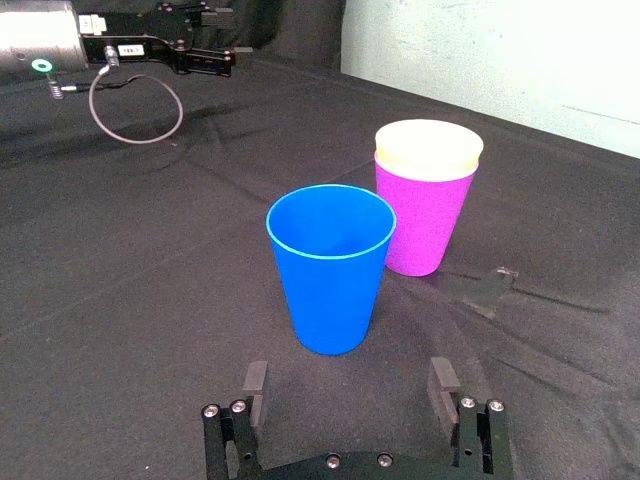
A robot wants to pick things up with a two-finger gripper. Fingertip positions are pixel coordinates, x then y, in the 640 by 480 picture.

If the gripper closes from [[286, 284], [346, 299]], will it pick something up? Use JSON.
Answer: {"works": false, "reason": "too_narrow"}

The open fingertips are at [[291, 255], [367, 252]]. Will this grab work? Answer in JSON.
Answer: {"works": false, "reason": "too_narrow"}

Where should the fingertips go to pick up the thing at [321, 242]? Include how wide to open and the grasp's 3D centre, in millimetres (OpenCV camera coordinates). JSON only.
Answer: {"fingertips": [[252, 262], [411, 262]], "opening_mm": 85, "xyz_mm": [4, 9, 211]}

